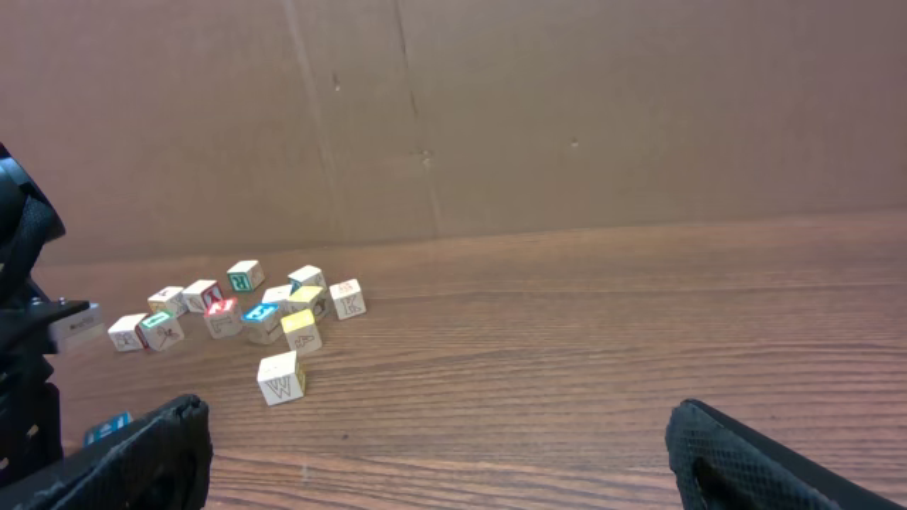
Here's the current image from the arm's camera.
In the depth comparison of the whitish wooden cube at (x=281, y=376) and the pale picture cube at (x=247, y=274), the closer one is the whitish wooden cube.
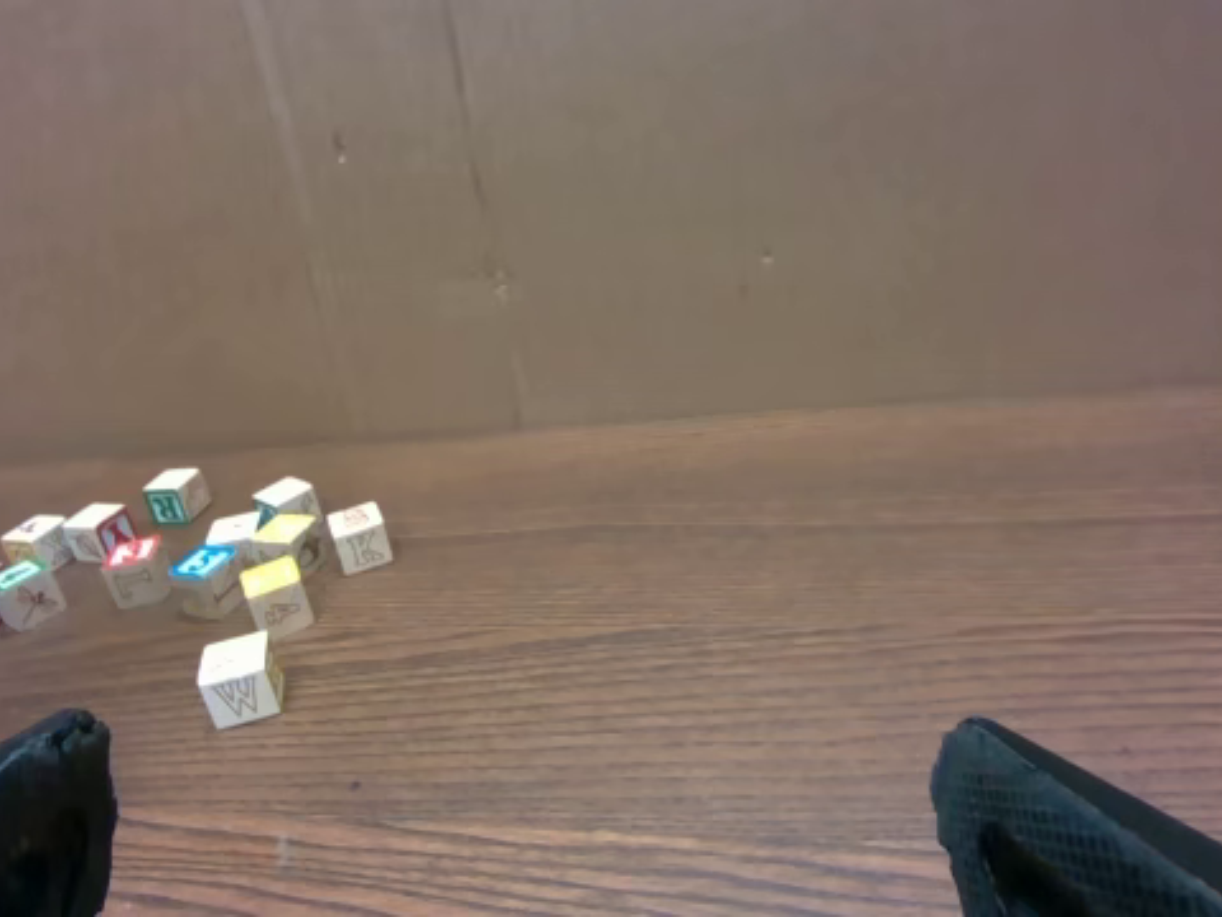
In the depth comparison of the whitish wooden cube at (x=240, y=676) and the pale picture cube at (x=179, y=492), the closer one is the whitish wooden cube.
